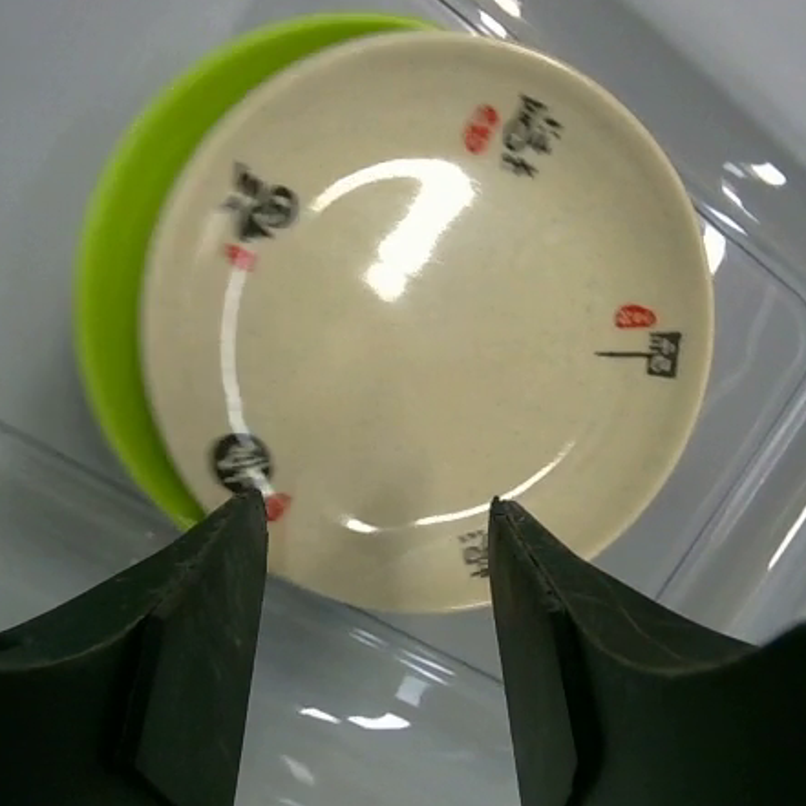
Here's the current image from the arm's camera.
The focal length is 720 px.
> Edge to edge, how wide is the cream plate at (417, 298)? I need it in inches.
That'd be about 6.4 inches.
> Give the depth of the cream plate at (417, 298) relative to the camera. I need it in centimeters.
It's roughly 19.7 centimeters from the lens.
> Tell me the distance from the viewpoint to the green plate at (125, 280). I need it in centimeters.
Roughly 17.5 centimeters.
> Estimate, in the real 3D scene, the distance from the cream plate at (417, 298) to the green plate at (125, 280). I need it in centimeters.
Roughly 7.5 centimeters.
